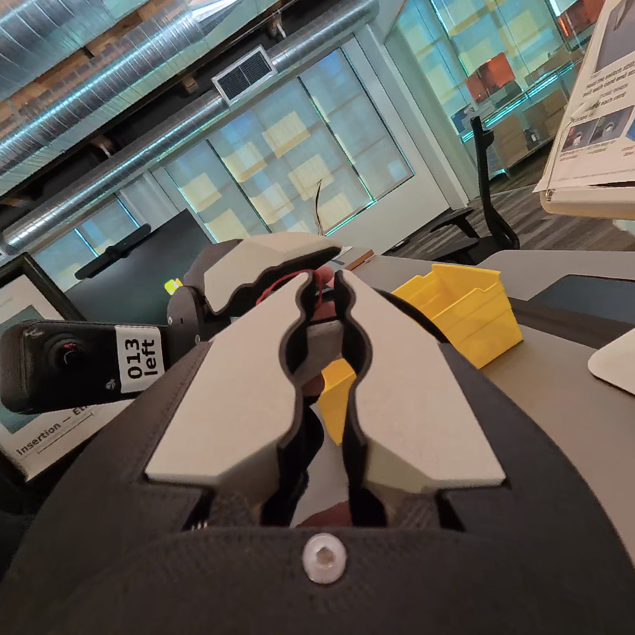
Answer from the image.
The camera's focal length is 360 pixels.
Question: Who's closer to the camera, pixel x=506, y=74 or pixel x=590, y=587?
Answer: pixel x=590, y=587

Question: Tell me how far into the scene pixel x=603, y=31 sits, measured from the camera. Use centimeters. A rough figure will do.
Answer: about 32 cm

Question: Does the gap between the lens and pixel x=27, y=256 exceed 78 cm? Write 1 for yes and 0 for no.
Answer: 0

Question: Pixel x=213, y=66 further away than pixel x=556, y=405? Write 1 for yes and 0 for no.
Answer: 1

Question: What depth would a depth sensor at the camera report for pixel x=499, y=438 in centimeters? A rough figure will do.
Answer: about 7 cm

